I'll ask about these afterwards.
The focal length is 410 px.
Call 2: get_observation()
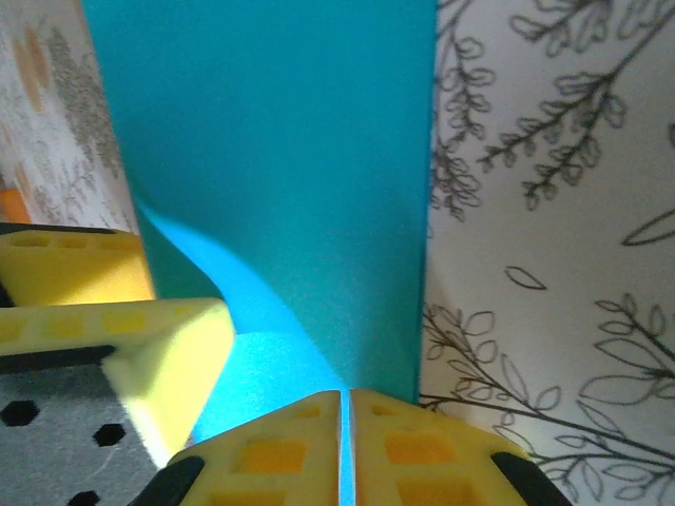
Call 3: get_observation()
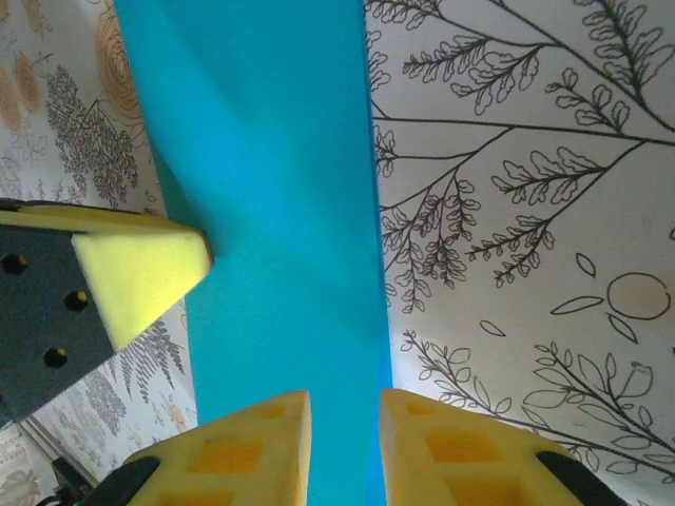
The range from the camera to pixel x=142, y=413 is 24.6 centimeters.
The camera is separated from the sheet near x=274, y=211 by 12.2 centimeters.
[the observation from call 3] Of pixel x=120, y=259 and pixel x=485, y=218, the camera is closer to pixel x=485, y=218.
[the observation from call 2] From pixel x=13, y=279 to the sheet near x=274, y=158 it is 9.9 centimeters.
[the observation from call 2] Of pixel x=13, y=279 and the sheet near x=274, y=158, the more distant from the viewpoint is pixel x=13, y=279.
